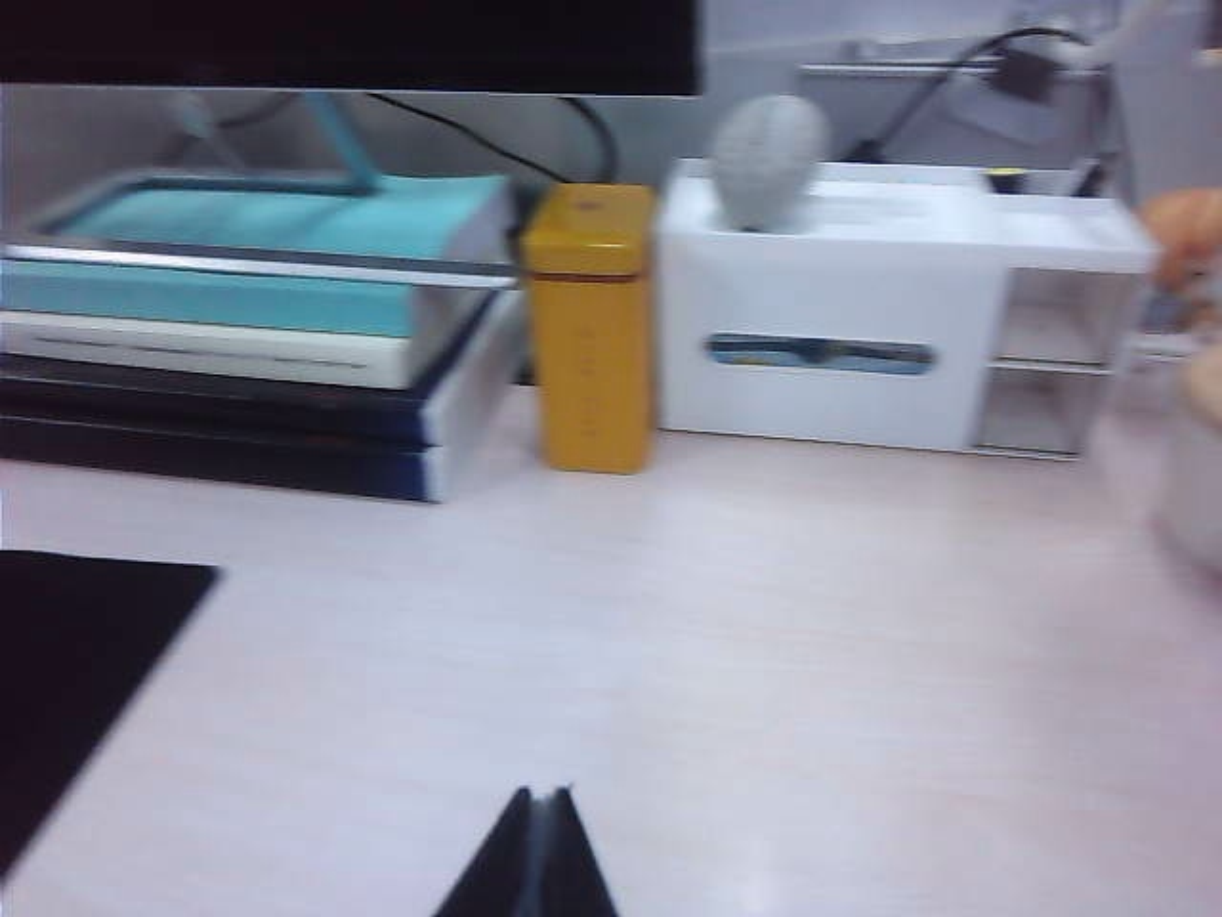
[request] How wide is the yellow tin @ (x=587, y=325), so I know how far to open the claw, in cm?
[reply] 6.1
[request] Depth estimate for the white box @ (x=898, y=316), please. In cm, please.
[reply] 44.3
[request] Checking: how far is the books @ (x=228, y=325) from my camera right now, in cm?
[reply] 47.7
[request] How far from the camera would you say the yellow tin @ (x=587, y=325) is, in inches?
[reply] 16.9
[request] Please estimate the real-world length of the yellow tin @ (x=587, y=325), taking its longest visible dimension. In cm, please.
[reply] 15.2
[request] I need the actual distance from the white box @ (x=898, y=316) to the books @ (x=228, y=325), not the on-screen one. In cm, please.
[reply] 35.8
